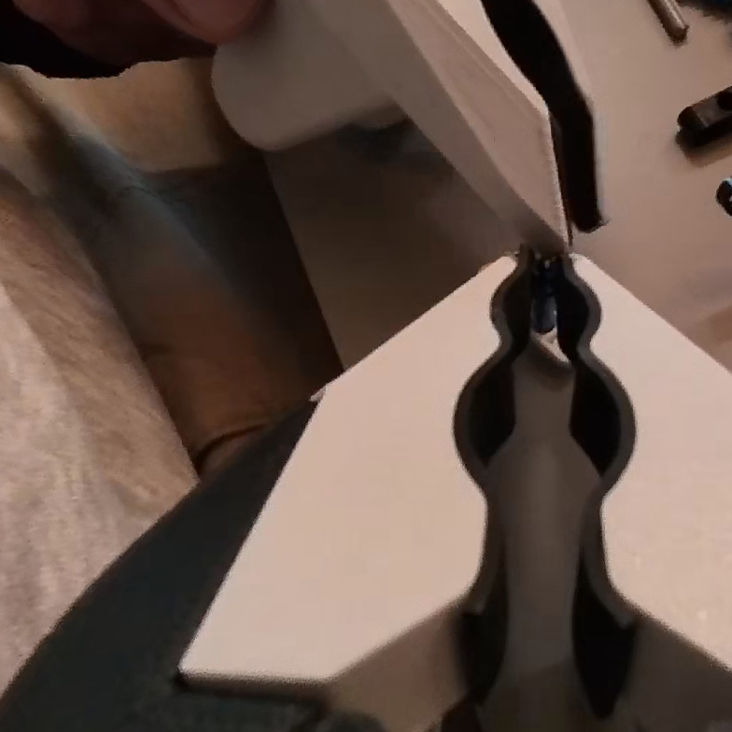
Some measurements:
Question: Quick one: depth of the point at 8,600?
[1] 13 cm [2] 40 cm [3] 71 cm [4] 23 cm
Answer: [1]

Question: Quick one: depth of the point at 639,379?
[1] 9 cm [2] 20 cm
Answer: [1]

Question: Quick one: depth of the point at 80,603?
[1] 8 cm [2] 12 cm
Answer: [1]

Question: Quick one: depth of the point at 551,275?
[1] 14 cm [2] 8 cm
Answer: [1]

Question: Quick one: depth of the point at 407,338?
[1] 11 cm [2] 35 cm [3] 24 cm [4] 16 cm
Answer: [1]

Question: Quick one: depth of the point at 313,121?
[1] 15 cm [2] 3 cm [3] 9 cm [4] 6 cm
Answer: [1]

Question: Has the point at 2,559 got more than 30 cm of space between it and the camera?
[1] No [2] Yes
Answer: [1]

